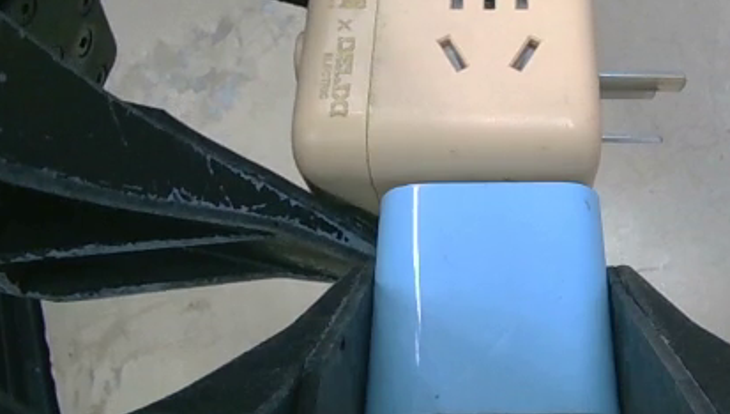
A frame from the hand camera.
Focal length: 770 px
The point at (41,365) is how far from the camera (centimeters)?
About 44.9 centimeters from the camera.
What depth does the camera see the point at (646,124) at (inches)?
I'd say 12.3 inches.
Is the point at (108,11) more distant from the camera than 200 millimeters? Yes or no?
yes
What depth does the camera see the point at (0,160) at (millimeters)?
Approximately 108 millimeters.
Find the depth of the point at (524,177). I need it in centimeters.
About 13.8 centimeters.
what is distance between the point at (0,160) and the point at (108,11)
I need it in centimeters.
Roughly 49.0 centimeters in a straight line.
